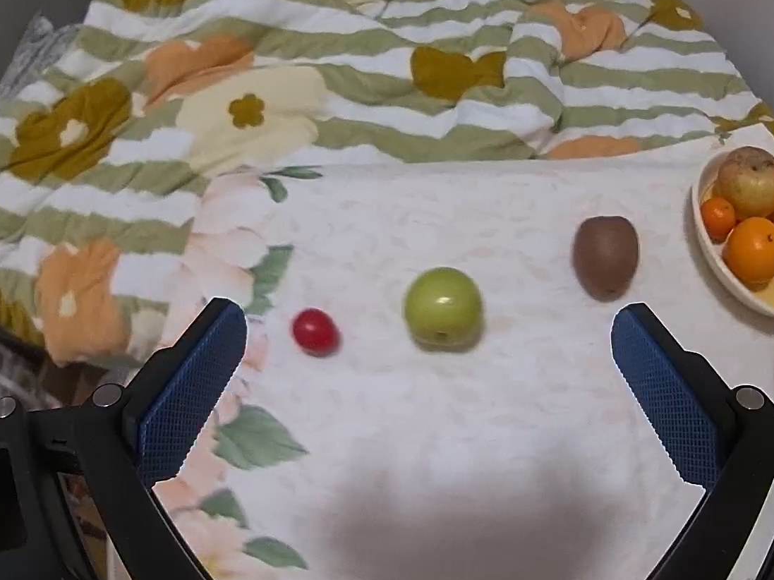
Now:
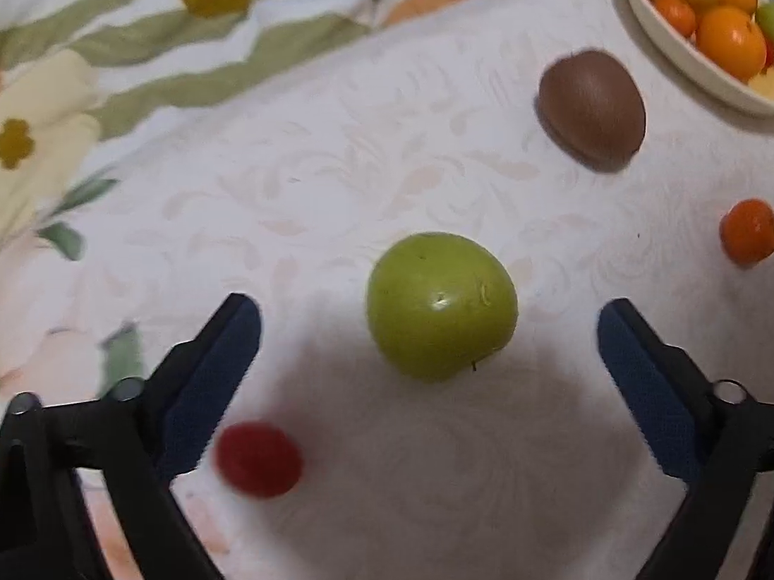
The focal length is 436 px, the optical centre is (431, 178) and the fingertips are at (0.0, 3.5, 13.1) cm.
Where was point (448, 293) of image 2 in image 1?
[446, 298]
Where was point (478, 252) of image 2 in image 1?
[472, 288]
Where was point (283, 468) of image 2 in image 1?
[321, 344]
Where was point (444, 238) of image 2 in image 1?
[461, 275]
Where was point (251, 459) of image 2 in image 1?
[309, 330]
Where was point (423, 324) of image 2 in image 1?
[426, 303]
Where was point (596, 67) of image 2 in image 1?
[617, 230]
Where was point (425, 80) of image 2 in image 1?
[518, 201]
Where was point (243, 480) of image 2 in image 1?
[298, 338]
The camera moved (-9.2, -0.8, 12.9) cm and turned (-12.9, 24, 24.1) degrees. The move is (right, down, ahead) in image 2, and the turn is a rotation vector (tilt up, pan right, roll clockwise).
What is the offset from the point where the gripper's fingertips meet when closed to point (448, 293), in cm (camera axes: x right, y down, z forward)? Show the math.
Match in image 1: (446, 298)
Lens distortion: small
Without the rotation = (446, 298) rotated by (12.9, -24, -24.1) degrees = (292, 224)
Parallax in x = 292 - 448 = -156 px
Pixels from centre = 292 - 431 = -139 px
Depth = (focal length * move right - pixels from centre * move ahead) / parallax = (436 * (-9.2) - (-139) * 12.9) / (-156) = (-4011.2 - (-1793.1)) / (-156) = -2218.1 / (-156) = 14.2 cm
Right of the camera = (x - centre x) * depth / focal length = (448 - 431) * 14.2 / 436 = 0.6 cm
Down from the camera = (y - centre y) * depth / focal length = (293 - 178) * 14.2 / 436 = 3.7 cm
From the fingertips = (right, down, depth) - fingertips = (0.6, 3.7, 14.2) - (0.0, 3.5, 13.1) = (0.6, 0.2, 1.1) cm
Is that point where the fingertips would close? maybe
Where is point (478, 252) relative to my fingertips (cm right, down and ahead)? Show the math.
Match in image 1: (472, 288)
Lens distortion: small
Without the rotation = (472, 288) rotated by (12.9, -24, -24.1) degrees = (312, 203)
Parallax in x = 312 - 478 = -166 px
Pixels from centre = 312 - 431 = -119 px
Depth = (focal length * move right - pixels from centre * move ahead) / parallax = (436 * (-9.2) - (-119) * 12.9) / (-166) = (-4011.2 - (-1535.1)) / (-166) = -2476.1 / (-166) = 14.9 cm
Right of the camera = (x - centre x) * depth / focal length = (478 - 431) * 14.9 / 436 = 1.6 cm
Down from the camera = (y - centre y) * depth / focal length = (252 - 178) * 14.9 / 436 = 2.5 cm
From the fingertips = (right, down, depth) - fingertips = (1.6, 2.5, 14.9) - (0.0, 3.5, 13.1) = (1.6, -1.0, 1.8) cm
Is that point where the fingertips would close? no
